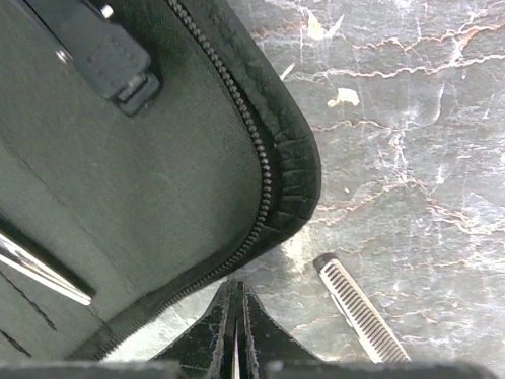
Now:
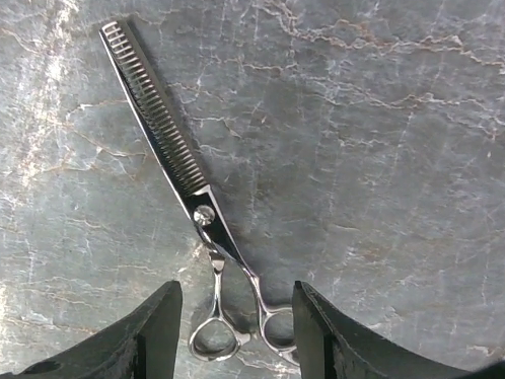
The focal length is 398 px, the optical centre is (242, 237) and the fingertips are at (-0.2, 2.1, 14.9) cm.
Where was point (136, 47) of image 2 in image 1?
[343, 272]
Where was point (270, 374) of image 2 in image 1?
out of view
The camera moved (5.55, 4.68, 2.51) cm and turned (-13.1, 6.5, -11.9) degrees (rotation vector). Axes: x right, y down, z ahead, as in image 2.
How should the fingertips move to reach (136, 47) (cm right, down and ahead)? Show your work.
Match in image 1: (343, 272)
Lens distortion: small
Without the rotation = (343, 272) rotated by (13.1, -6.5, 11.9) degrees = (297, 196)
Disparity in x = 297 - 136 = 161 px
Pixels from centre = 297 - 242 = 55 px
Depth = (focal length * move right - pixels from centre * move ahead) / disparity = (398 * 5.55 - 55 * 2.51) / 161 = (2208.9 - 138.05) / 161 = 2070.85 / 161 = 12.9 cm
Right of the camera = (x - centre x) * depth / focal length = (136 - 242) * 12.9 / 398 = -3.4 cm
Down from the camera = (y - centre y) * depth / focal length = (47 - 237) * 12.9 / 398 = -6.2 cm
From the fingertips = (right, down, depth) - fingertips = (-3.4, -6.2, 12.9) - (-0.2, 2.1, 14.9) = (-3.2, -8.3, -2.0) cm
Between the fingers? no
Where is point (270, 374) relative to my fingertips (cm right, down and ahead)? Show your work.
Match in image 1: out of view, so can't triangulate
Estimated depth ≈ 20.0 cm
Right of the camera = (x - centre x) * depth / focal length = (270 - 242) * 20.0 / 398 = 1.4 cm
Down from the camera = (y - centre y) * depth / focal length = (374 - 237) * 20.0 / 398 = 6.9 cm
From the fingertips = (right, down, depth) - fingertips = (1.4, 6.9, 20.0) - (-0.2, 2.1, 14.9) = (1.6, 4.8, 5.1) cm
Between the fingers? no
